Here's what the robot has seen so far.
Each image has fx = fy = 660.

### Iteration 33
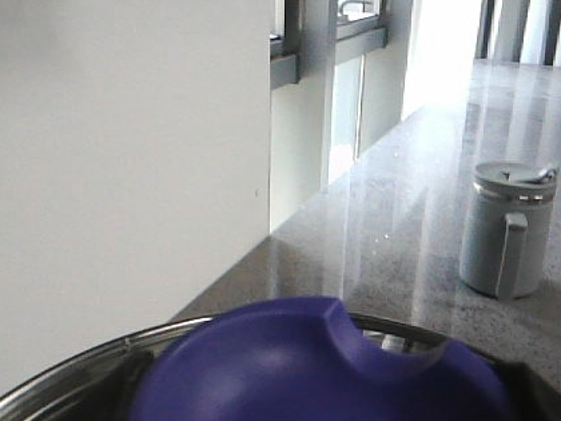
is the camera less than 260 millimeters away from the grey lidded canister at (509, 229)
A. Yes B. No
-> B

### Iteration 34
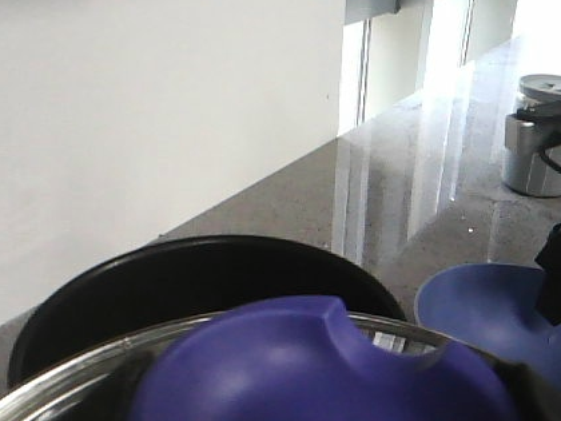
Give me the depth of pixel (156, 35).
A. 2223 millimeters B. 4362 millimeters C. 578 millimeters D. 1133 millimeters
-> C
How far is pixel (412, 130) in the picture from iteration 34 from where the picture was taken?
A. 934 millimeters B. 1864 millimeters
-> A
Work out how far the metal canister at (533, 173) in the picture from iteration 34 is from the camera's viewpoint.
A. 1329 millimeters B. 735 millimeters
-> B
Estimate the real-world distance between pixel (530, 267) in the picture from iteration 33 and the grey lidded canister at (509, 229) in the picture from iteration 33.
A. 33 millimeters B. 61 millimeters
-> B
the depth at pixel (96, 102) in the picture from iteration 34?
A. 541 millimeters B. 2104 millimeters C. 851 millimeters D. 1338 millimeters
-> A
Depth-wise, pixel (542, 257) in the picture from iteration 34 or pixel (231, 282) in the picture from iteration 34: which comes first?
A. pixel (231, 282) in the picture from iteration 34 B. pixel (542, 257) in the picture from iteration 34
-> A
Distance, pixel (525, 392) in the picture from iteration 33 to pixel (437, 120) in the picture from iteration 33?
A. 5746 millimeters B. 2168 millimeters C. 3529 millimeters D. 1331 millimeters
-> D
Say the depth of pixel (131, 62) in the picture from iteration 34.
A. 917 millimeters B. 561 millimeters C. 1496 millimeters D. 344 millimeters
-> B
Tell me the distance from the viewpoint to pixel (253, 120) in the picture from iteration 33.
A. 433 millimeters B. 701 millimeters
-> B
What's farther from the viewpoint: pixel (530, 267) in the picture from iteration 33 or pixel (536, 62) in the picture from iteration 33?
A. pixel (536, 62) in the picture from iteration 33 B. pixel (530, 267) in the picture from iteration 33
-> A
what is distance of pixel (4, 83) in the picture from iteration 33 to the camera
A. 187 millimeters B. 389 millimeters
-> B
